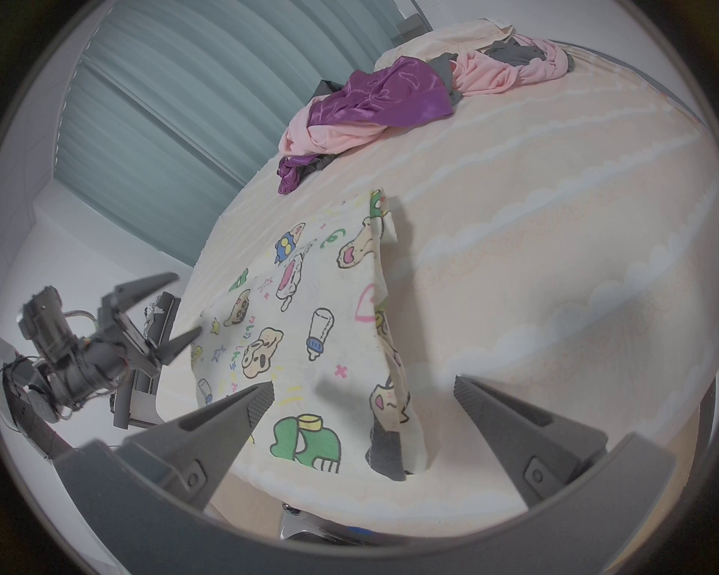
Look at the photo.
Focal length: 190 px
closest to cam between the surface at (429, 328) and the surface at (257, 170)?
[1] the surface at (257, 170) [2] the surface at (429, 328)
2
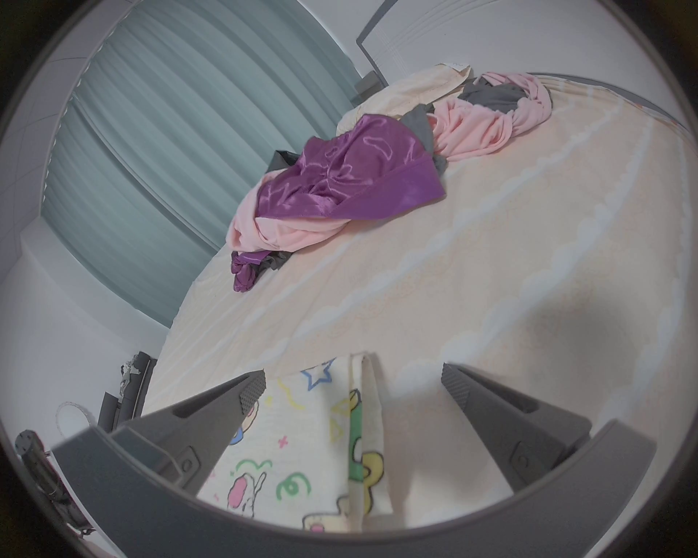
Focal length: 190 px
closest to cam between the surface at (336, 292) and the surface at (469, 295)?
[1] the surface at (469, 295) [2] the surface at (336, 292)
1
